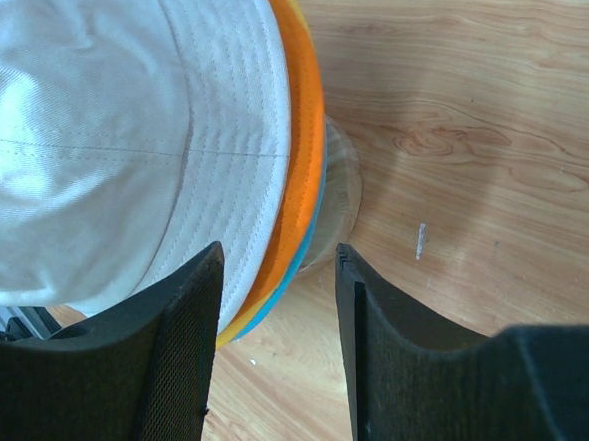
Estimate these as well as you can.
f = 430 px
1. Suppose you tipped the photo onto its side so its top edge faced right. Which of the brim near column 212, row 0 or the hat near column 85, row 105 would sit nearer the left edge?
the hat
2. Were the hat exchanged with an item placed at the very middle of the picture, in which direction, left or right, would the item be carried?
left
3. To put the hat dead centre, is aiming the camera a bit more to the right the correct fix?
no
4. If y coordinates were measured upward from the bottom edge of the photo, which of the brim or the hat would have the larger y?
the brim
